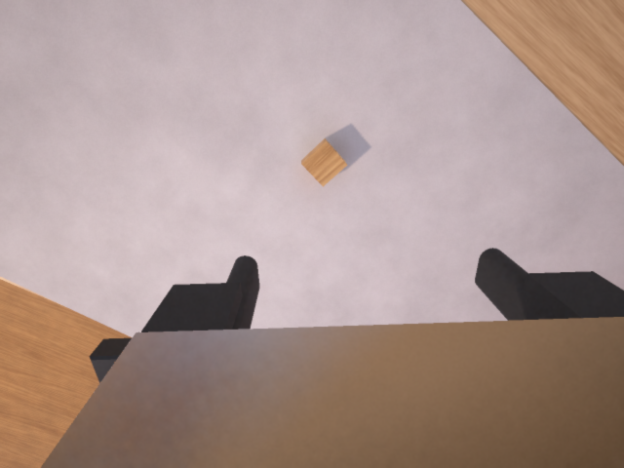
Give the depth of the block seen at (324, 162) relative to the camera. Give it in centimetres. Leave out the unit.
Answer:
25.3
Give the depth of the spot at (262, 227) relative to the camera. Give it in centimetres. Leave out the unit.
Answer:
29.1
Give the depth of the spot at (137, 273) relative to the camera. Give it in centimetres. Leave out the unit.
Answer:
30.8
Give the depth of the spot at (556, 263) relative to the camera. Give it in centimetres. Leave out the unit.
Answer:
31.2
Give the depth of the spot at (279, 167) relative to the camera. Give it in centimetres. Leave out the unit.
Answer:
26.9
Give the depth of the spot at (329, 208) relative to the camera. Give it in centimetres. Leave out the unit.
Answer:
28.4
